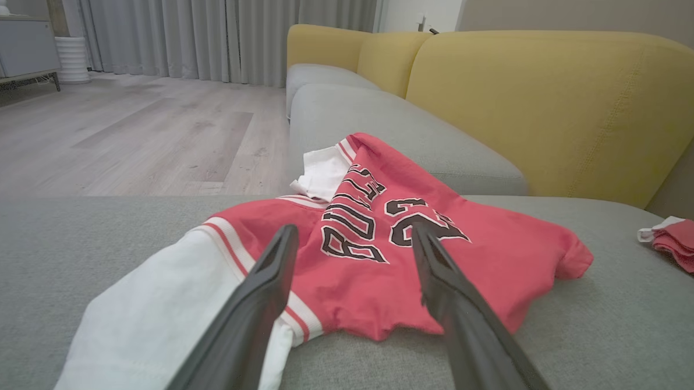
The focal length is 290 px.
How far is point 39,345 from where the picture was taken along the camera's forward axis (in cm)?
15.6

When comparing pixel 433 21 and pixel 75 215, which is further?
pixel 433 21

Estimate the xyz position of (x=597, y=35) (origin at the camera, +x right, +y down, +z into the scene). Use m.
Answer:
(0.584, -0.375, 0.641)

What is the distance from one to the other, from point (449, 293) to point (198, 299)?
5.96 inches

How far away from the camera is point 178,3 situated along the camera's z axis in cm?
286.3

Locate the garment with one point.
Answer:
(358, 255)

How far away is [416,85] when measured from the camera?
1455 mm

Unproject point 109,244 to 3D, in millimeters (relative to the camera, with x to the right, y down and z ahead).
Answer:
(-208, 44, 245)

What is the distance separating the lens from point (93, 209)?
0.984 ft

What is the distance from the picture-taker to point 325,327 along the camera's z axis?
176 mm

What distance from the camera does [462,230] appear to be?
0.287 metres

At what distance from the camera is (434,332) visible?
172 mm

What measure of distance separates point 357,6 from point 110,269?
3652mm

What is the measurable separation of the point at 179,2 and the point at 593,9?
339.7cm

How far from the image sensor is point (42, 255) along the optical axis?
0.745 ft

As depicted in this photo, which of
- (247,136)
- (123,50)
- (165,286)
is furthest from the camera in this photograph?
(123,50)

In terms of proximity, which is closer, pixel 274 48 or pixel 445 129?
pixel 445 129

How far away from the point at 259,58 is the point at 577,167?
331.8 cm
